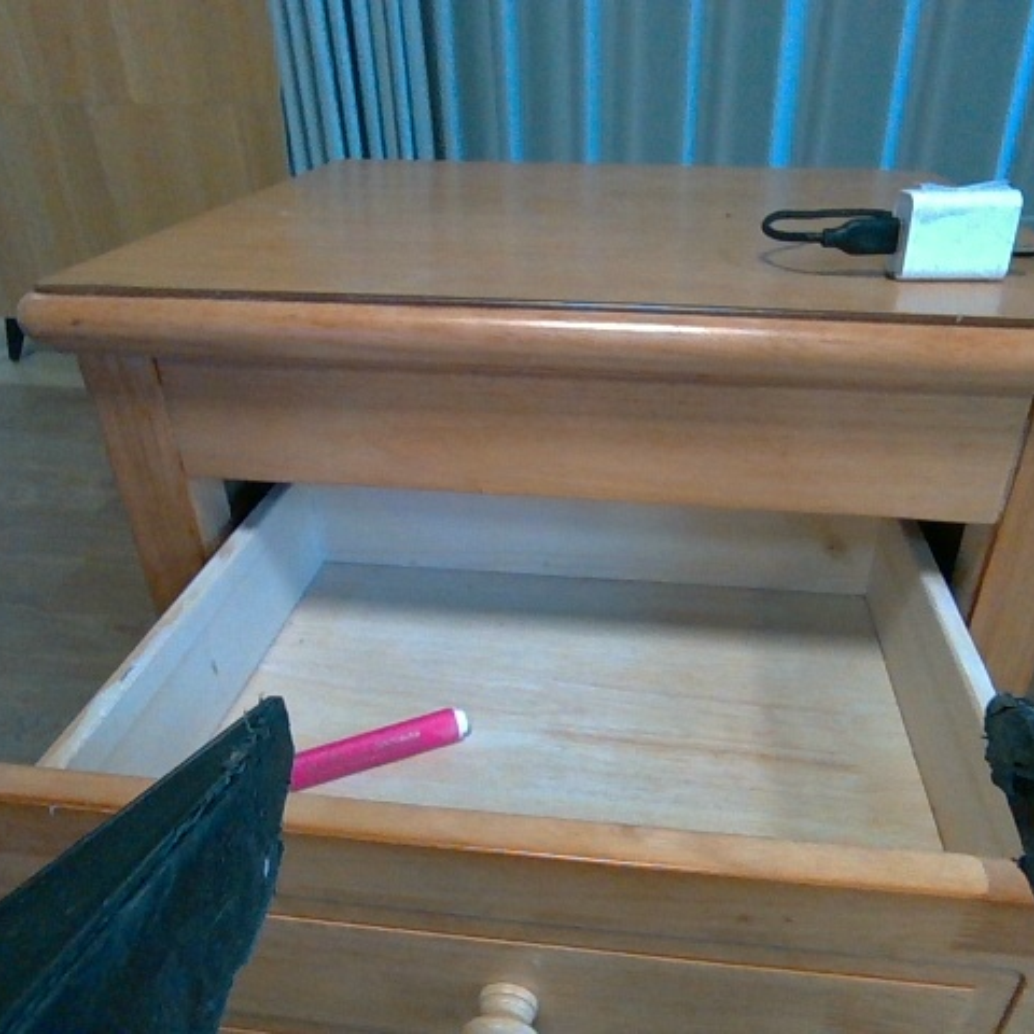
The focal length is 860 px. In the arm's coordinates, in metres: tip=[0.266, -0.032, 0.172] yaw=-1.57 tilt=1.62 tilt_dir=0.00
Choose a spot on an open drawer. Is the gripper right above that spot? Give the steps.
Open drawer: pixel (604, 851)
Spot straight below the gripper: below the picture
Offset right in the picture ≈ 0.002 m
Offset up in the picture ≈ 0.087 m
Picture right, in the arm's axes = (cos(yaw), sin(yaw)) = (cos(-1.57), sin(-1.57)) = (0.001, -1.000)
Picture up, in the arm's axes = (-sin(yaw), cos(yaw)) = (1.000, 0.001)
Move = offset right × picture right + offset up × picture up = 0.002 × (0.001, -1.000) + 0.087 × (1.000, 0.001) = (0.087, -0.002) m
New position = tip + move = (0.266, -0.032) + (0.087, -0.002) = (0.353, -0.034) m
Length of the move = √(0.087² + (-0.002)²) = 0.087 m
Lined up (within 0.02 m)? 0.087 ≥ 0.02, so no
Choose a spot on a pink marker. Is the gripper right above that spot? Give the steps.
Pink marker: pixel (378, 746)
Spot straight below the gripper: below the picture
Offset right in the picture ≈ -0.094 m
Offset up in the picture ≈ 0.225 m
Picture right, in the arm's axes = (cos(yaw), sin(yaw)) = (cos(-1.57), sin(-1.57)) = (0.001, -1.000)
Picture up, in the arm's axes = (-sin(yaw), cos(yaw)) = (1.000, 0.001)
Move = offset right × picture right + offset up × picture up = -0.094 × (0.001, -1.000) + 0.225 × (1.000, 0.001) = (0.225, 0.094) m
New position = tip + move = (0.266, -0.032) + (0.225, 0.094) = (0.491, 0.062) m
Length of the move = √(0.225² + 0.094²) = 0.244 m
Lined up (within 0.02 m)? 0.244 ≥ 0.02, so no
